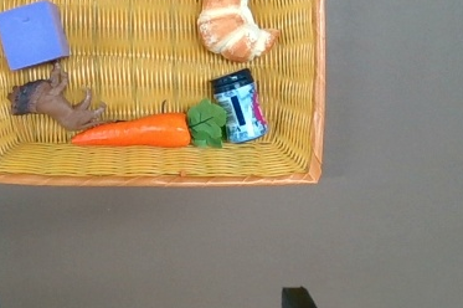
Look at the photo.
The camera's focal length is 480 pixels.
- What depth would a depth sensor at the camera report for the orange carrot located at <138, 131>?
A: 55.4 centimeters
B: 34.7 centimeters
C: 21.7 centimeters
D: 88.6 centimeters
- A
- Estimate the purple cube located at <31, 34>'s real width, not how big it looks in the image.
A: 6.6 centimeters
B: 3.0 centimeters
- A
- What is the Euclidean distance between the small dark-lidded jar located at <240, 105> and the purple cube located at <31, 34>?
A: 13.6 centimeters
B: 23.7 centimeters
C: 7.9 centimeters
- B
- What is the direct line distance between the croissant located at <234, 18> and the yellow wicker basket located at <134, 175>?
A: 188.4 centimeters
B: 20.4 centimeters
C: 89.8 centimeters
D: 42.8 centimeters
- B
